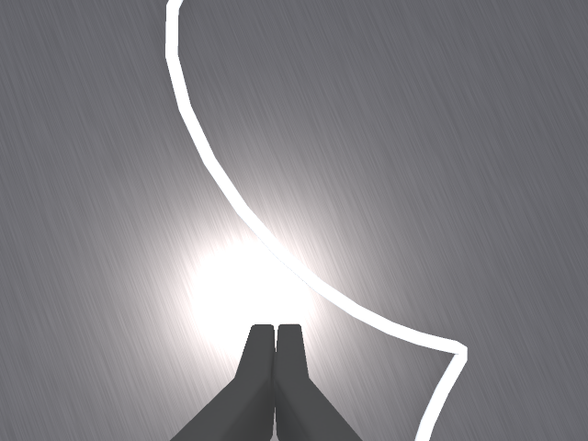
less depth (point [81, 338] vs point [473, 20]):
point [81, 338]
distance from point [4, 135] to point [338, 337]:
14.3 cm
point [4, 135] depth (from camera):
21.3 cm
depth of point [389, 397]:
21.4 cm
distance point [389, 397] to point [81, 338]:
11.2 cm
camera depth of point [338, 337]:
21.5 cm
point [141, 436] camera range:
20.4 cm
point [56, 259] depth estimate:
20.9 cm
